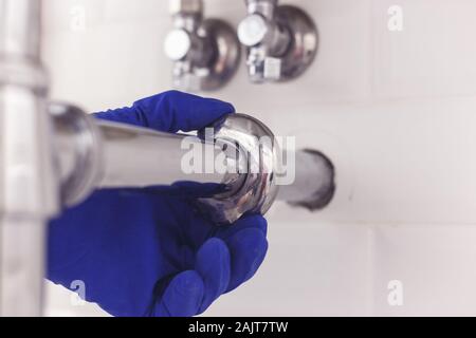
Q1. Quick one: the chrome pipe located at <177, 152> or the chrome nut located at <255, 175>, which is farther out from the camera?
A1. chrome nut

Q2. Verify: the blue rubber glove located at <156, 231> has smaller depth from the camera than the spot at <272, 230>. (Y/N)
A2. Y

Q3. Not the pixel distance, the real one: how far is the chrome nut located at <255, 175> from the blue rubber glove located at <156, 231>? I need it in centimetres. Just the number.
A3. 7.5

